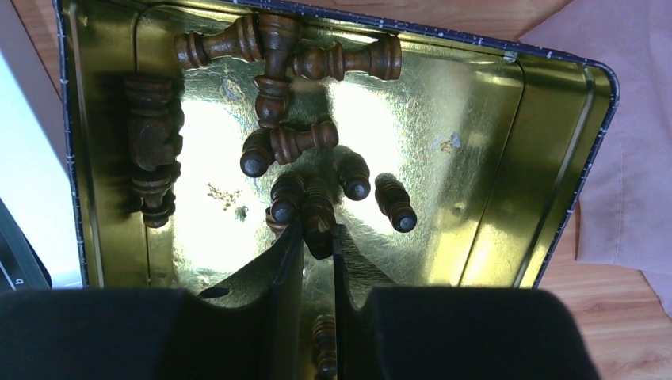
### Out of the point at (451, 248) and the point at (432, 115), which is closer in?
That's the point at (432, 115).

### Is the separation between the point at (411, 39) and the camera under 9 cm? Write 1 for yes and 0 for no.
0

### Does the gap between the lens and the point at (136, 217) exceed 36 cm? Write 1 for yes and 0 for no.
0

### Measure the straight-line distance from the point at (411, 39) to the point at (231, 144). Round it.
It comes to 9 cm.

